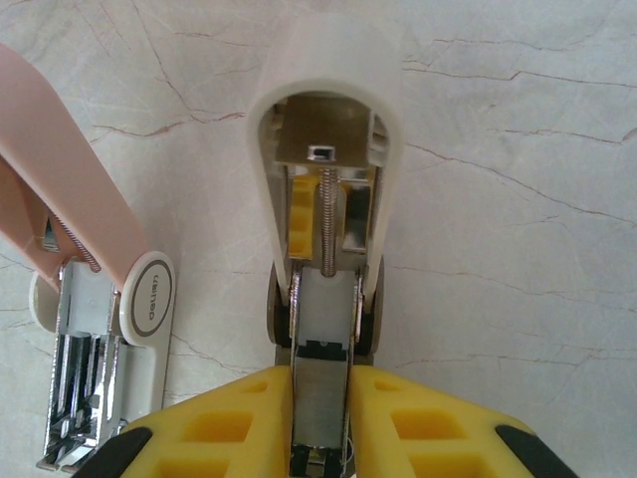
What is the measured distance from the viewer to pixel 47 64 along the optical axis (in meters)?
0.127

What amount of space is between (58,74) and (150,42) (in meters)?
0.033

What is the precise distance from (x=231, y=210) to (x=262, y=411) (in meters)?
0.066

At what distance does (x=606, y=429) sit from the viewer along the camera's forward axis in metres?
0.107

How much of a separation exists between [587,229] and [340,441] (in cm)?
8.8

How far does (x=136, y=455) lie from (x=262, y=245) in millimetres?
69

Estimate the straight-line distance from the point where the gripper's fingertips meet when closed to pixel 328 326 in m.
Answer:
0.015

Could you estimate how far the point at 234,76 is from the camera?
12.0 cm

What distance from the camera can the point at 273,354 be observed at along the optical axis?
0.117 metres

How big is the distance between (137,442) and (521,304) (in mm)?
100

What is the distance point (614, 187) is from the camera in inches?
4.26

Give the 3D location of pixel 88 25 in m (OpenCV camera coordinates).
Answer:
(-0.073, -0.070, 0.126)

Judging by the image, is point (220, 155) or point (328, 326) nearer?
point (328, 326)

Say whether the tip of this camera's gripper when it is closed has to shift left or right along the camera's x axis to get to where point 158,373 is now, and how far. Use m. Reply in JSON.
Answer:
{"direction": "left", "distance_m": 0.047}

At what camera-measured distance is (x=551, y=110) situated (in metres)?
0.111

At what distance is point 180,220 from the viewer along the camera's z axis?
12.1 cm

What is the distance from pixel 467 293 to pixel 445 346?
1.6 cm

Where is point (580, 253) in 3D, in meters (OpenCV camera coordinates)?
(0.075, 0.004, 0.109)

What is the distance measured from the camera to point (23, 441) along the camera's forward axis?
0.124 meters

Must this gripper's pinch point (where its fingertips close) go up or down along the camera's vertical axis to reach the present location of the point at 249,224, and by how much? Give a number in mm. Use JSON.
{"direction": "up", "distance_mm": 40}

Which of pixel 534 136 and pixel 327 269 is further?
pixel 534 136

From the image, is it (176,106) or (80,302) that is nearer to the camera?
(80,302)

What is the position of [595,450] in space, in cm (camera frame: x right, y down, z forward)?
(7.8, 5.8, 10.7)

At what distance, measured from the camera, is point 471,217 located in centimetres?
11.2

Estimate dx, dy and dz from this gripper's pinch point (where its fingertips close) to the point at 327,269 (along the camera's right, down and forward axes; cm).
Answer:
(0.2, -2.8, -0.2)
